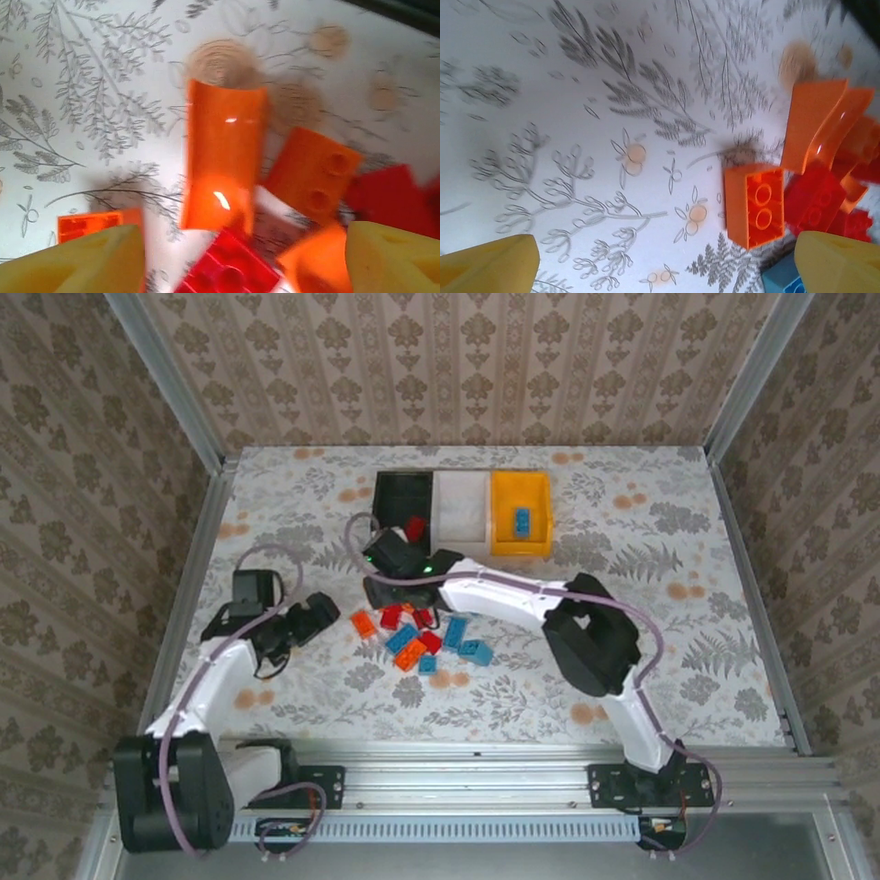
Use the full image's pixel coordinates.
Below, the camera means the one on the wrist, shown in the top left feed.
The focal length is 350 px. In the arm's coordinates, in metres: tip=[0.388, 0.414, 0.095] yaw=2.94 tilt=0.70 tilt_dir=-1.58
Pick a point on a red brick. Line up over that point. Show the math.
Red brick: pixel (220, 282)
Spot straight below the gripper: (270, 218)
Offset right in the image ≈ -0.020 m
Offset up in the image ≈ -0.023 m
Image right, in the arm's axes = (cos(yaw), sin(yaw)) = (cos(2.94), sin(2.94)) = (-0.980, 0.200)
Image up, in the arm's axes = (-sin(yaw), cos(yaw)) = (-0.200, -0.980)
Move = offset right · image right + offset up · image up = -0.020 · (-0.980, 0.200) + (-0.023) · (-0.200, -0.980) = (0.024, 0.019) m
Goal = tip + move = (0.388, 0.414) + (0.024, 0.019) = (0.412, 0.433) m
Length of the move = √(0.024² + 0.019²) = 0.031 m
Lined up already (within 0.02 m)? 0.031 ≥ 0.02, so no
